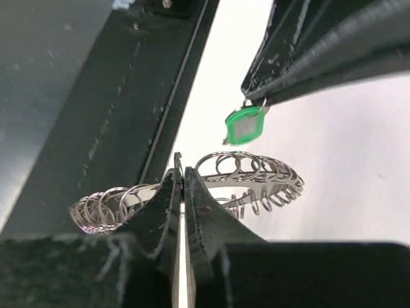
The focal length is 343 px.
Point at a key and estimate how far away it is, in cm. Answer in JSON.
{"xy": [245, 125], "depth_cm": 18.9}
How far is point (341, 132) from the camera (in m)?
0.388
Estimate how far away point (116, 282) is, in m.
0.032
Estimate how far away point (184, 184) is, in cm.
12.7
